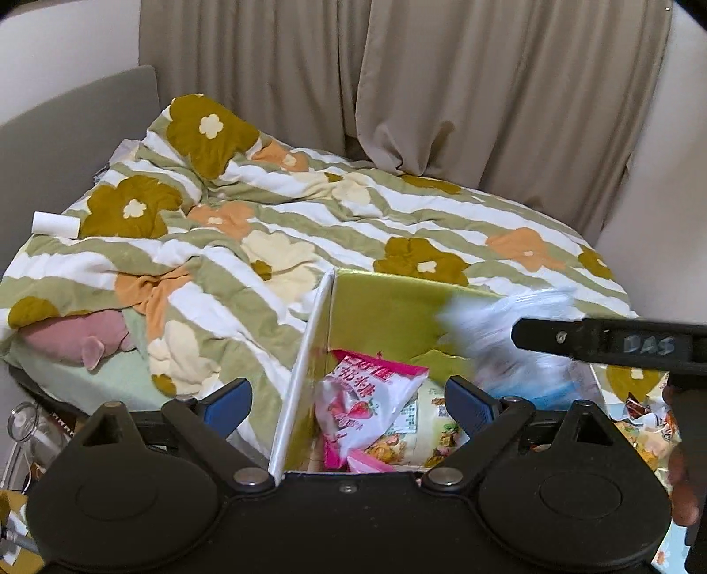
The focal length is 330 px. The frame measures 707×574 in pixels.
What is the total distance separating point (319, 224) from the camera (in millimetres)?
832

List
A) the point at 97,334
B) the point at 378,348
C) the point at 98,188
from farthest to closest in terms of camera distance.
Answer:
the point at 98,188, the point at 97,334, the point at 378,348

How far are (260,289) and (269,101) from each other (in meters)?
0.945

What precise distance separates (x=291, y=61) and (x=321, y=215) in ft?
2.276

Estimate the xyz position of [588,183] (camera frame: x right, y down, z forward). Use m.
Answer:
(1.069, -0.546, 1.098)

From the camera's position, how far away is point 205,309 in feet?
1.780

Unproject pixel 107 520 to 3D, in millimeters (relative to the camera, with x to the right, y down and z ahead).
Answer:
(-43, 38, 37)

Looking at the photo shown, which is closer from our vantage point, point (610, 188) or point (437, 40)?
point (437, 40)

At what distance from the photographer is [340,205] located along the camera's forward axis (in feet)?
2.931

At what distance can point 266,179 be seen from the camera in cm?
87.1

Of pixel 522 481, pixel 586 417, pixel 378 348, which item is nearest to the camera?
pixel 522 481

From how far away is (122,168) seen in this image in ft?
2.446

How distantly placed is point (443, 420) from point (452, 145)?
3.744 ft

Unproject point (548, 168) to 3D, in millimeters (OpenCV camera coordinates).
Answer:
(839, -576, 1104)

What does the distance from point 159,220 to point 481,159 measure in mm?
1163

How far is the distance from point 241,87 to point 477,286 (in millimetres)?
1143

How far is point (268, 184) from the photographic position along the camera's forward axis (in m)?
0.870

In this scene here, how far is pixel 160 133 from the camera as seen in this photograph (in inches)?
30.79

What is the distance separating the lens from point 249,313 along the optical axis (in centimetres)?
56.1

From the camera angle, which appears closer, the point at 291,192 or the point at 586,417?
the point at 586,417

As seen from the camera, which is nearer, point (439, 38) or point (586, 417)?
point (586, 417)

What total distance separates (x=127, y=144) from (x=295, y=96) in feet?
2.156

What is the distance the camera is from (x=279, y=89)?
1060mm
